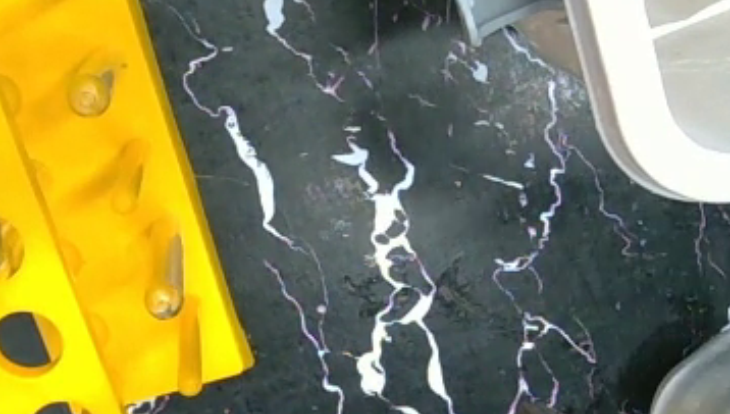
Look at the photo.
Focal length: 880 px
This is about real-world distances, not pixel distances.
Measured point to point, the spot at (x=35, y=41) and the spot at (x=680, y=160) are 21 centimeters apart.
The vector from the spot at (x=308, y=333) to the spot at (x=94, y=13) has a length of 15 centimeters.
Of the spot at (x=496, y=329) and the spot at (x=35, y=41), the one with the larger depth is the spot at (x=496, y=329).
The estimated depth of the spot at (x=149, y=211) from the camera is 32 centimeters.
Of the pair the spot at (x=680, y=160) and the spot at (x=94, y=13), the one farther out is the spot at (x=94, y=13).
As the crow flies, the spot at (x=164, y=162) to the spot at (x=496, y=329) is 16 centimeters.
The z-distance from the camera to the spot at (x=164, y=162) is 32 centimeters.
The spot at (x=308, y=333) has a depth from the camera of 37 centimeters.
